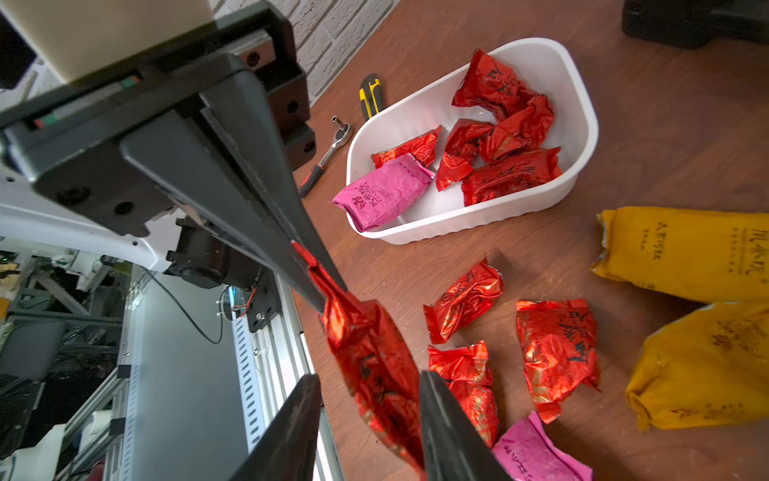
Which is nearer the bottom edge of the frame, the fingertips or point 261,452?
Point 261,452.
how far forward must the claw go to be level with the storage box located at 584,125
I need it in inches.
Around 8 in.
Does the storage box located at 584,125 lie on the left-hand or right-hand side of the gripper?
Right.
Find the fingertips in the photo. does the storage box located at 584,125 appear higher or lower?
Higher.
